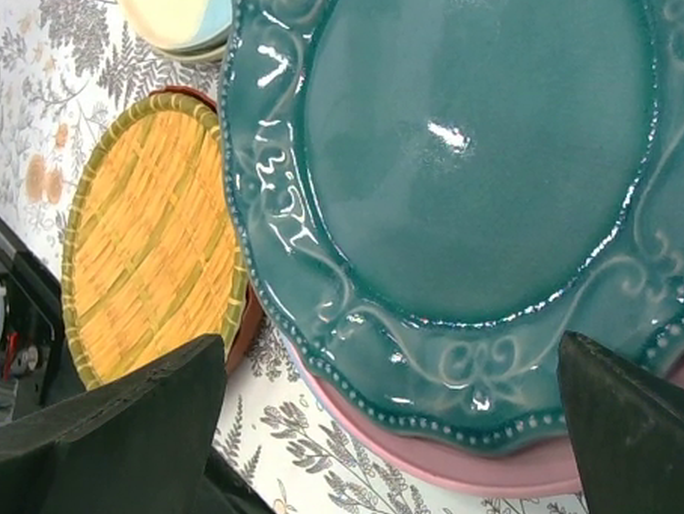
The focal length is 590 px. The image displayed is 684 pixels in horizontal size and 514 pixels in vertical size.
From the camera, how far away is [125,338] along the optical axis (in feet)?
1.153

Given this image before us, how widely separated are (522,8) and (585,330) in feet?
0.306

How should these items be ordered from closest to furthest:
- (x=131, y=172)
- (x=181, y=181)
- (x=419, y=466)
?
(x=419, y=466)
(x=181, y=181)
(x=131, y=172)

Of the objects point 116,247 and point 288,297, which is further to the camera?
point 116,247

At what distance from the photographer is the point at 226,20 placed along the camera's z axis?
293 mm

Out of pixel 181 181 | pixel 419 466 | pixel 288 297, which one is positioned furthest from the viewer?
pixel 181 181

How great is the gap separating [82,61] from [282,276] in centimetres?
31.8

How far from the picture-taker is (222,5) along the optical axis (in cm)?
30.1

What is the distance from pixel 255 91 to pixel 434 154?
8.5 cm

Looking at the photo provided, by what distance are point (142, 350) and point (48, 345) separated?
0.165 metres

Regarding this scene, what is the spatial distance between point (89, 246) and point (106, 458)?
12.46 inches

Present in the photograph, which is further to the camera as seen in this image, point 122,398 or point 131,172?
point 131,172

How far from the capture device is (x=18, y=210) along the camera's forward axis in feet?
1.742

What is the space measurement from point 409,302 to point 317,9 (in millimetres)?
113

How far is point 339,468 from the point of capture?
0.837 feet

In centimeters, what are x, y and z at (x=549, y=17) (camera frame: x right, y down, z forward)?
(5.8, -6.7, 16.1)

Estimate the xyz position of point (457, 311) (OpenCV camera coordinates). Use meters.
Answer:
(0.037, 0.018, 0.189)

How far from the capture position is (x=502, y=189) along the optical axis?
0.175 m

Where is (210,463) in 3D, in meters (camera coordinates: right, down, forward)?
(-0.071, 0.112, 0.325)

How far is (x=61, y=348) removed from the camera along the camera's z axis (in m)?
0.462

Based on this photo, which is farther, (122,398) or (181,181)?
(181,181)

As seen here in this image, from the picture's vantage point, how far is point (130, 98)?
40.1 centimetres

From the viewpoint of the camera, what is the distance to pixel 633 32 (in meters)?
0.144
